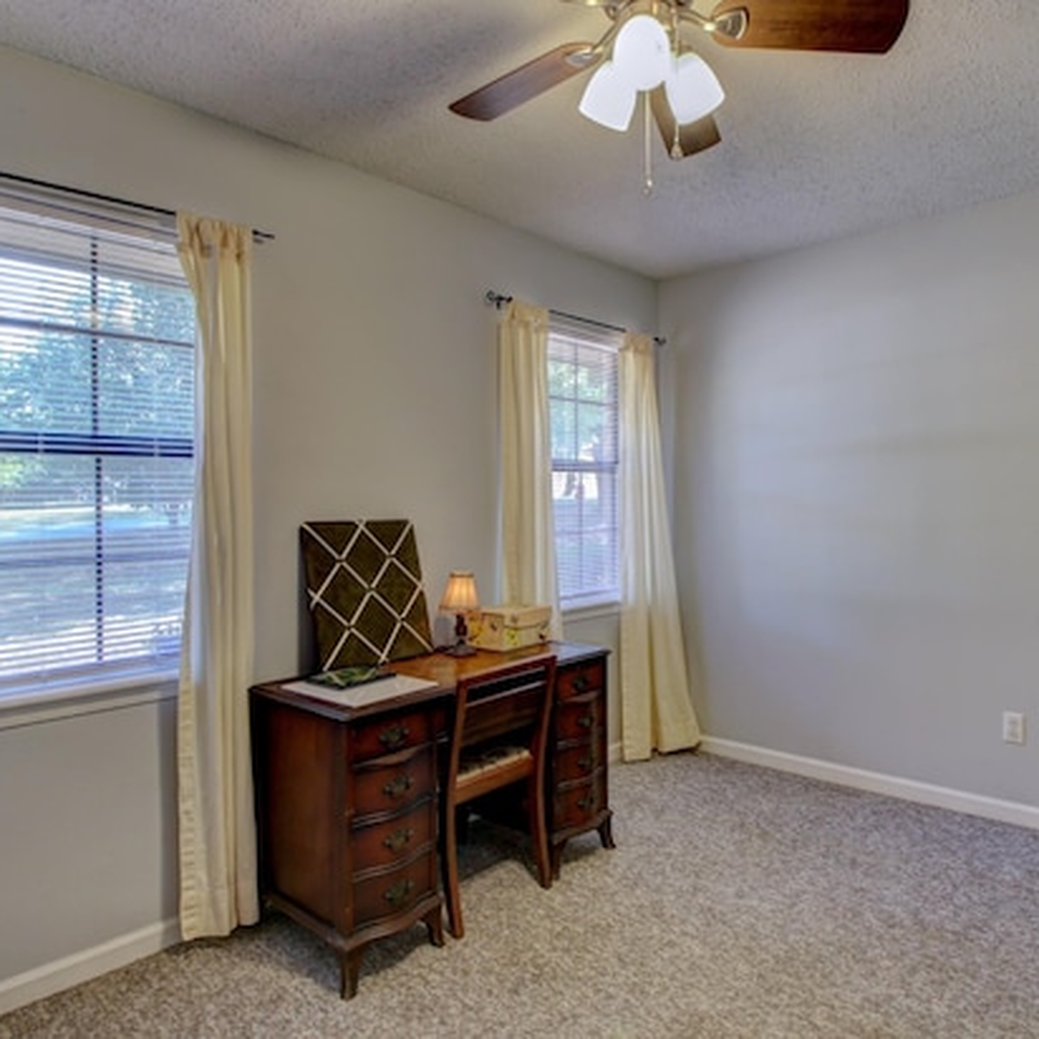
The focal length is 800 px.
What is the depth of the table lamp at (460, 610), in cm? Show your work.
Edge pixels: (469, 571), (455, 655)
Physical span ~ 31.3 cm
Span in the image = sqrt((469 - 455)**2 + (655 - 571)**2) = 85 px
Distance = focal length * physical span / span in the image = 800 * 31.3 / 85 = 294.6 cm
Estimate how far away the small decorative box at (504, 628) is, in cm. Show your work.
Edge pixels: (468, 628), (550, 628)
Physical span ~ 30.7 cm
Span in the image = 550 - 468 = 82 px
Distance = focal length * physical span / span in the image = 800 * 30.7 / 82 = 299.5 cm
